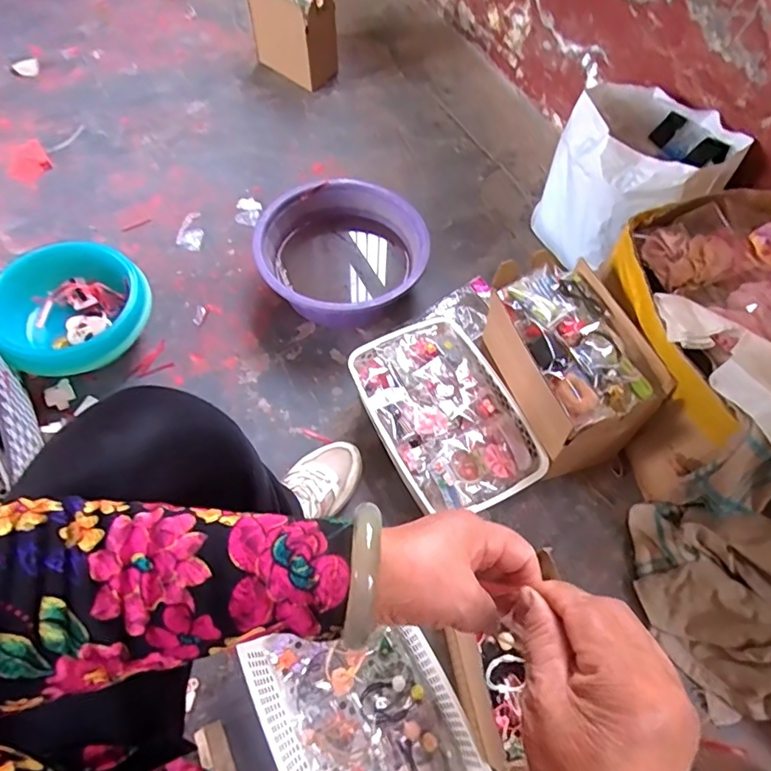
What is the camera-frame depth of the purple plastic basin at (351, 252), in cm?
95.3
